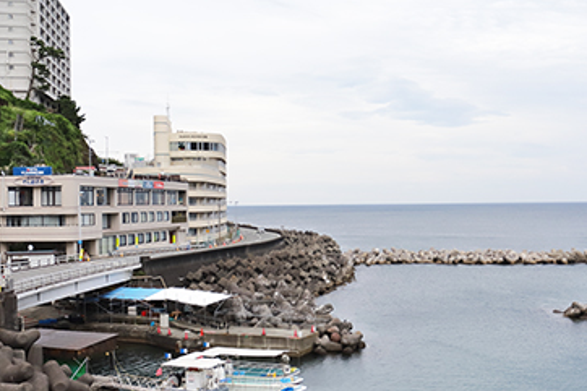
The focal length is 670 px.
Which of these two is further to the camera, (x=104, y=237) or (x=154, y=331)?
(x=104, y=237)

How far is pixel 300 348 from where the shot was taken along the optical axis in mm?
45689

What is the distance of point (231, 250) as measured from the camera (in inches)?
2912

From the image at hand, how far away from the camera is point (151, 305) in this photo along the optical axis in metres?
54.4

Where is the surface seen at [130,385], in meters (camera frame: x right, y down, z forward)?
(-8.92, 10.48, 37.54)

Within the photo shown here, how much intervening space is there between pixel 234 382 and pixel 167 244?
3964 cm

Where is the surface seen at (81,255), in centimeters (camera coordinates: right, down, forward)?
(-1782, 511, 5826)

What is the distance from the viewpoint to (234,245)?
255 feet

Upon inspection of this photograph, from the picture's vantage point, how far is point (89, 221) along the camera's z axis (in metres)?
61.6

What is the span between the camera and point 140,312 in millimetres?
53304

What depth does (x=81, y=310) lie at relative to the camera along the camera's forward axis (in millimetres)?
54493

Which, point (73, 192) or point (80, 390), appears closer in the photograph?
point (80, 390)

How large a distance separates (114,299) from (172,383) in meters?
17.7

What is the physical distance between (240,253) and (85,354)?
4050 centimetres

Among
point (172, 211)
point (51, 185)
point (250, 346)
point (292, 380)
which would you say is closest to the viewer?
point (292, 380)

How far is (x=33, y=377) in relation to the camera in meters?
27.4

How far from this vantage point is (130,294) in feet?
173

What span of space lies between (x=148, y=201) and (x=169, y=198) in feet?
17.7

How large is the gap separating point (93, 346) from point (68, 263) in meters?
21.7

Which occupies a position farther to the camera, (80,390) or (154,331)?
(154,331)

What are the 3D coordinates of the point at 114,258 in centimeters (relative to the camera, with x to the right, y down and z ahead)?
(-1501, 536, 5775)

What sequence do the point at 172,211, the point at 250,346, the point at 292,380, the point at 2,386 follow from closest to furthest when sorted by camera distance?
the point at 2,386 → the point at 292,380 → the point at 250,346 → the point at 172,211

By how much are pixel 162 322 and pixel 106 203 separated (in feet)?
60.7
